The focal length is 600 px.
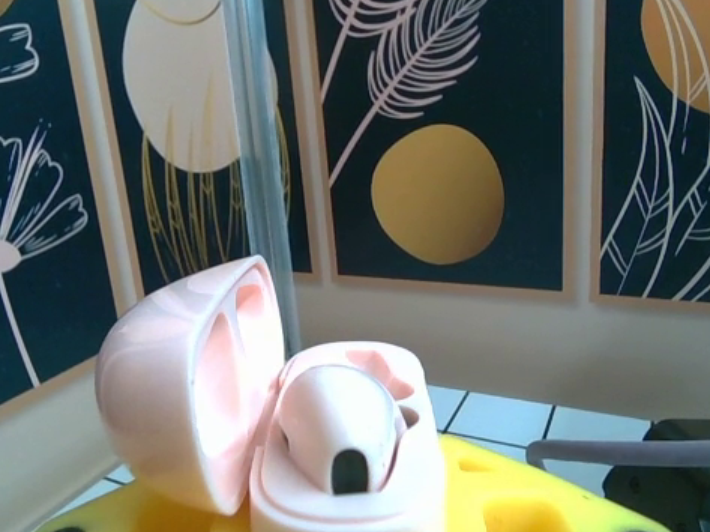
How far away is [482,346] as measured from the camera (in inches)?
30.99

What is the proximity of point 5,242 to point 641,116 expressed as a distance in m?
0.648

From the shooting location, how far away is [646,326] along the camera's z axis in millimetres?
689

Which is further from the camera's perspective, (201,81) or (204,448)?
(201,81)

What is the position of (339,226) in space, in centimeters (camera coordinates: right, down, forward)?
(-2.1, -5.6, 83.6)

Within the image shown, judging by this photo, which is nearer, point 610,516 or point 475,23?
point 610,516

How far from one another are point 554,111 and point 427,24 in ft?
0.599

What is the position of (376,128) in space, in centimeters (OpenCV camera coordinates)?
(2.7, -17.9, 76.9)

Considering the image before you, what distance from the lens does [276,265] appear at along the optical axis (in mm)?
881

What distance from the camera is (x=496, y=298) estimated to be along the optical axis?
2.498 ft

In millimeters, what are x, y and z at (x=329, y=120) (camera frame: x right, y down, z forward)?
(-34, -195, 795)

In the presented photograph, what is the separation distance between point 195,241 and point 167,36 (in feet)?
0.824

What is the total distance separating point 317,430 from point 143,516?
2.4 centimetres

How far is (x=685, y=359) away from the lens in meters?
0.679

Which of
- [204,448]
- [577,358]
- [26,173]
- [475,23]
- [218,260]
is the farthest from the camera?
[218,260]

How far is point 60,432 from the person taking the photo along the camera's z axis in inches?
23.58

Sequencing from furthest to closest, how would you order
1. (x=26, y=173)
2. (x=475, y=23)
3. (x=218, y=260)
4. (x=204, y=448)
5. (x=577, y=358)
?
(x=218, y=260), (x=577, y=358), (x=475, y=23), (x=26, y=173), (x=204, y=448)

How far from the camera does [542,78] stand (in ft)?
2.171

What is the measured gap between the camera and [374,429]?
63 millimetres

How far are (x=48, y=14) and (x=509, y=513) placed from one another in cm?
63.8

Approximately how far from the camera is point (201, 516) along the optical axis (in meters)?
0.069

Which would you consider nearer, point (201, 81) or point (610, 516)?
point (610, 516)

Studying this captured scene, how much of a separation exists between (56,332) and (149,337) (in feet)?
1.960
